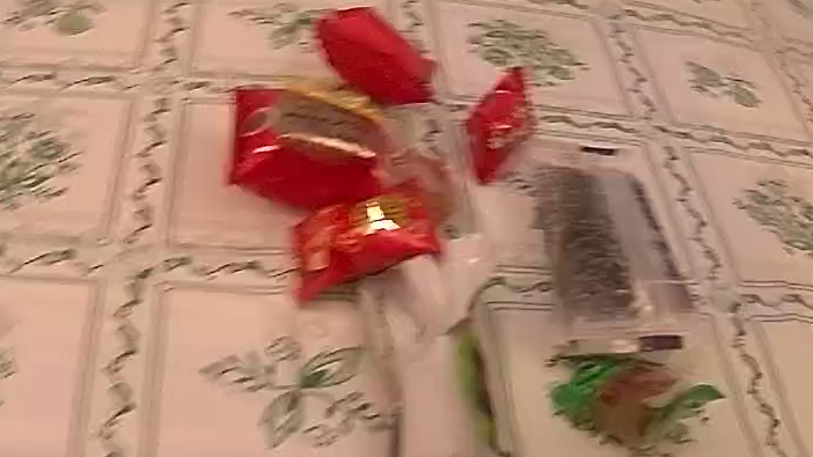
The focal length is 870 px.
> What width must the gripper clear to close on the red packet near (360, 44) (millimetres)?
26 mm
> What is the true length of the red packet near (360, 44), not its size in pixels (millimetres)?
47 mm
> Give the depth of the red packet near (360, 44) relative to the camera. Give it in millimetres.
298 mm
